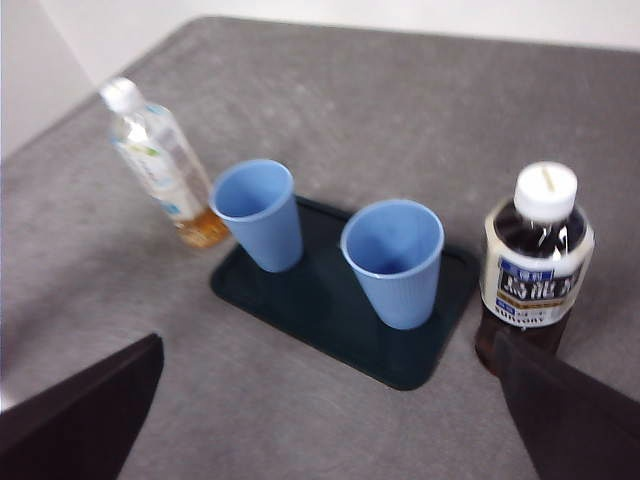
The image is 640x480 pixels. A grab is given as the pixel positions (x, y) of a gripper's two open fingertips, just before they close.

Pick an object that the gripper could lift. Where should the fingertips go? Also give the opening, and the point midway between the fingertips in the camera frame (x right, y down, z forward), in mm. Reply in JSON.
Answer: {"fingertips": [[343, 263], [448, 248]], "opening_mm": 90, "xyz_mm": [58, 15, 390]}

